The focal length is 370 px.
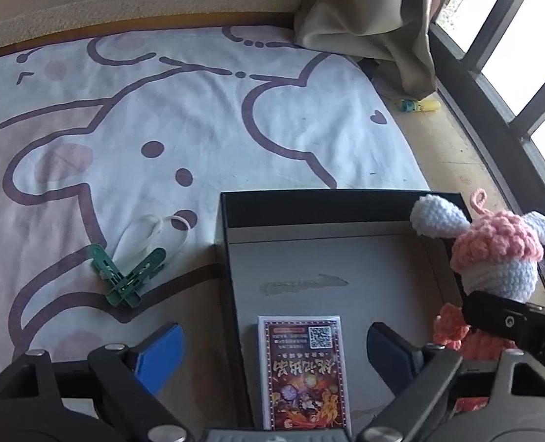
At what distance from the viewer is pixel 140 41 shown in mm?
408

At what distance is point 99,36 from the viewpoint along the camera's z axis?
40.4 centimetres

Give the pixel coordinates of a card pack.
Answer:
(304, 371)

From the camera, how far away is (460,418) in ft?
0.19

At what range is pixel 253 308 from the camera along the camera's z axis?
258 mm

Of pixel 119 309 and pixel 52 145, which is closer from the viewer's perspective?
pixel 119 309

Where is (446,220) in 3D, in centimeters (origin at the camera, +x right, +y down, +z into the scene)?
(9.6, -0.1, 18.7)

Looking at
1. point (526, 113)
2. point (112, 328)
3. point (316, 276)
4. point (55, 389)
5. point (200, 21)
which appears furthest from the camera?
point (200, 21)

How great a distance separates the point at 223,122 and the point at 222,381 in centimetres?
24.0

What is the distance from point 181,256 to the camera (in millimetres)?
268

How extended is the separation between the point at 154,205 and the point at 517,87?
45.8cm

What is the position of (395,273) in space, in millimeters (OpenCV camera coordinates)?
(104, 44, 295)

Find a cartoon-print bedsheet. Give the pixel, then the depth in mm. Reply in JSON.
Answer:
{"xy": [80, 131], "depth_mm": 314}

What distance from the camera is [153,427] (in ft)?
0.20

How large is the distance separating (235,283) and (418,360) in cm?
18.3

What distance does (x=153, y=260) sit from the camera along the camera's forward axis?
23.8 centimetres

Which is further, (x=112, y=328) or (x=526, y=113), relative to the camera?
(x=526, y=113)

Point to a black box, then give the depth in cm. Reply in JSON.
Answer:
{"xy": [227, 278], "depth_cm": 20.8}

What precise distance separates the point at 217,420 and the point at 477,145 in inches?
20.76

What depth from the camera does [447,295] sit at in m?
0.28
